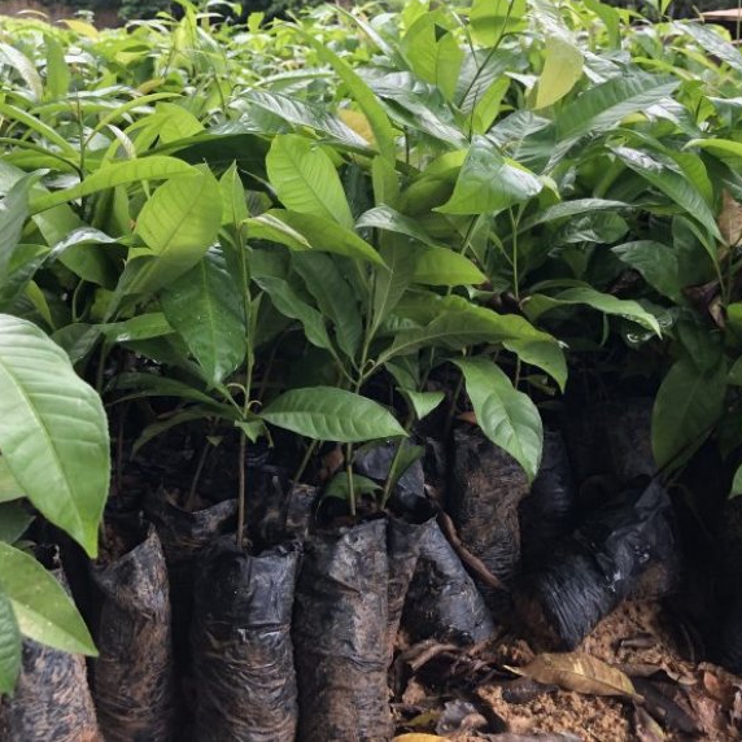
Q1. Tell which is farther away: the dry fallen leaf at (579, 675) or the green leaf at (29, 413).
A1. the dry fallen leaf

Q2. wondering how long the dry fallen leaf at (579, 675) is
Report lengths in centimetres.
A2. approximately 10.2 centimetres

